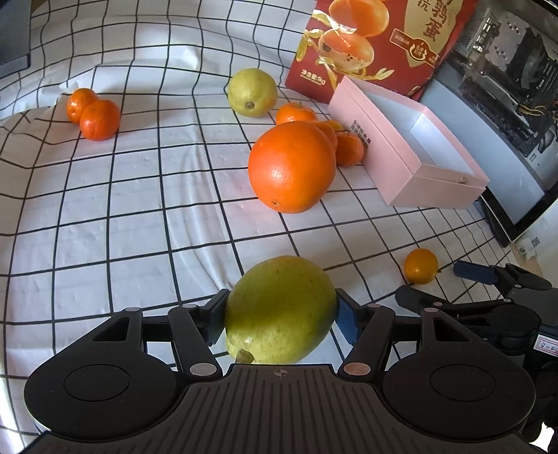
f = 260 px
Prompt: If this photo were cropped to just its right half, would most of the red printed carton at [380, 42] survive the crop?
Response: yes

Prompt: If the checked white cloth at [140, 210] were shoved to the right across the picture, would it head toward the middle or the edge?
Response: the middle

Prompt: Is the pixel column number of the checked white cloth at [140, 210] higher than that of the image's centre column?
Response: no

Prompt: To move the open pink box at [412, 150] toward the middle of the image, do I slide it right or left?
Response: left

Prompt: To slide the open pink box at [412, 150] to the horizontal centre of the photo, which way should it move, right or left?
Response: left

